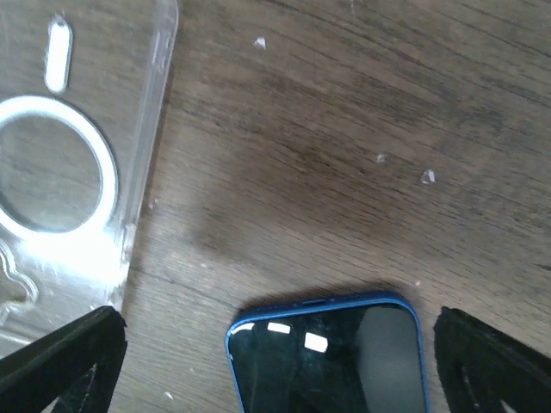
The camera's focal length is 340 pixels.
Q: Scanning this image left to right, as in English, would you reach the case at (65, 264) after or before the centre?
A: Before
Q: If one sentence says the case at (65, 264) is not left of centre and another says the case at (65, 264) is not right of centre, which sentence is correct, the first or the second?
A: The second
